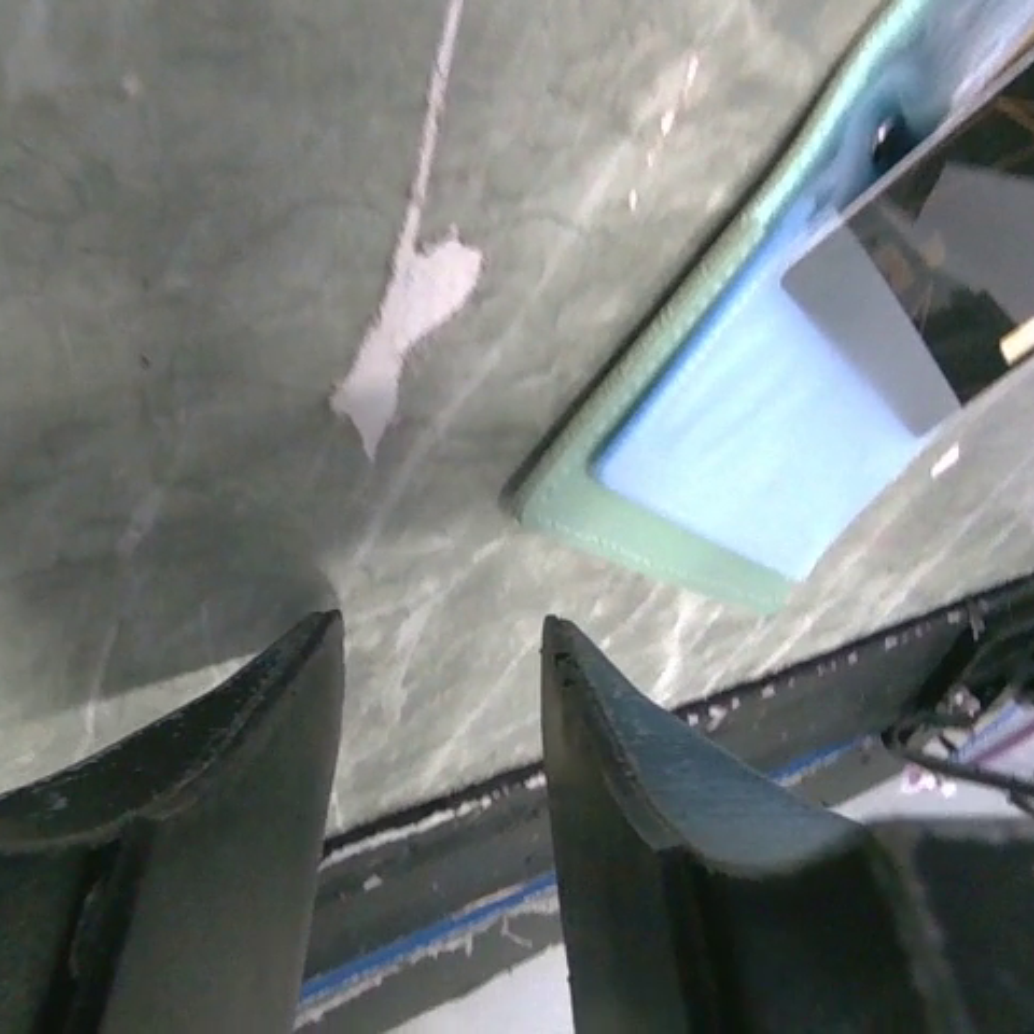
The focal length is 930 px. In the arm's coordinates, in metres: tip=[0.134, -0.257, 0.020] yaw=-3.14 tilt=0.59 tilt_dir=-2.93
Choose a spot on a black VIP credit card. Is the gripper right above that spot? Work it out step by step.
Black VIP credit card: pixel (996, 227)
Spot straight below the gripper: (401, 583)
Error right in the picture ≈ 0.100 m
Error up in the picture ≈ 0.047 m
Picture right, in the arm's axes = (cos(yaw), sin(yaw)) = (cos(-3.14), sin(-3.14)) = (-1.000, -0.002)
Picture up, in the arm's axes = (-sin(yaw), cos(yaw)) = (0.002, -1.000)
Move = error right × picture right + error up × picture up = 0.100 × (-1.000, -0.002) + 0.047 × (0.002, -1.000) = (-0.100, -0.047) m
Target = tip + move = (0.134, -0.257) + (-0.100, -0.047) = (0.034, -0.304) m
Length of the move = √((-0.100)² + (-0.047)²) = 0.110 m
Lined up (within 0.02 m)? 0.110 ≥ 0.02, so no
